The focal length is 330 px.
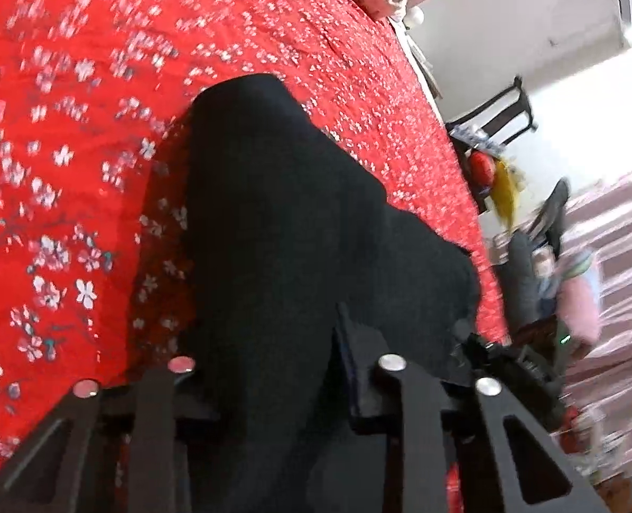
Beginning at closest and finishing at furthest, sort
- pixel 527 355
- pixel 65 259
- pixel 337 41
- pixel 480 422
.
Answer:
1. pixel 480 422
2. pixel 65 259
3. pixel 527 355
4. pixel 337 41

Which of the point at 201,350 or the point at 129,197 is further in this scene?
the point at 129,197

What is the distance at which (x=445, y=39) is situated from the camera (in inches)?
61.08

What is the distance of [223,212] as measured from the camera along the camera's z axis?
0.120 meters

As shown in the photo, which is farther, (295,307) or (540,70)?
(540,70)

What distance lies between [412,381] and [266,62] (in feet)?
0.909

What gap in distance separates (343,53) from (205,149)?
418 mm

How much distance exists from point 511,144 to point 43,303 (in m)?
2.438

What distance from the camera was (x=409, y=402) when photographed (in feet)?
0.234

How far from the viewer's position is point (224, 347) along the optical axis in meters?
0.094

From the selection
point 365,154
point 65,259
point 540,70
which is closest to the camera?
point 65,259

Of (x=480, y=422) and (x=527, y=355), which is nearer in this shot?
(x=480, y=422)

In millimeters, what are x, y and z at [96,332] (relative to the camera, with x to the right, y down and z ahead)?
(-78, 30, 96)

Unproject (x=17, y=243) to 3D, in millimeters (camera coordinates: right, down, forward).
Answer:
(-104, -1, 78)

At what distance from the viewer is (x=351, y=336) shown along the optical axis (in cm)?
10.2

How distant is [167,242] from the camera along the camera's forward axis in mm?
133

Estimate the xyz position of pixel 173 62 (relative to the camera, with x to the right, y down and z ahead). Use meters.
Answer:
(-0.088, -0.121, 0.163)

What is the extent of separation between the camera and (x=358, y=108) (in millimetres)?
380

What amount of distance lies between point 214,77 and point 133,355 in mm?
180

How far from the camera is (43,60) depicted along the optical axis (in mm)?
92

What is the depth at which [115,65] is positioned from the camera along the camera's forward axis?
0.127 m

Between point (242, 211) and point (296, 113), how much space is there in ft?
0.220

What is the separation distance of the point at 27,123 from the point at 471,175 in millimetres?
1716
